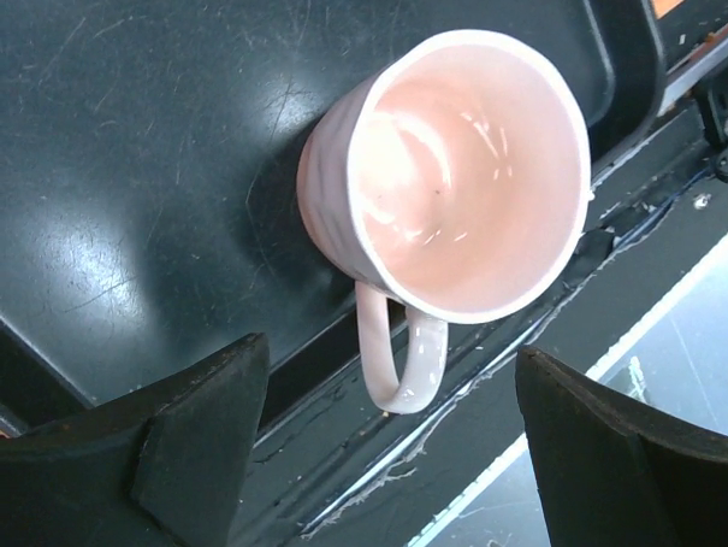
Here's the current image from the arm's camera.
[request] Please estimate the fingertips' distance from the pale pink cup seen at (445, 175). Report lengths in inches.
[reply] 3.8
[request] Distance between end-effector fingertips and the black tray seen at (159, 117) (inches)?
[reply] 5.1
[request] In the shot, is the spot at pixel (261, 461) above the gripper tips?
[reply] no
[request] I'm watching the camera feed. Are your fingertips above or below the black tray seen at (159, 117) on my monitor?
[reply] below
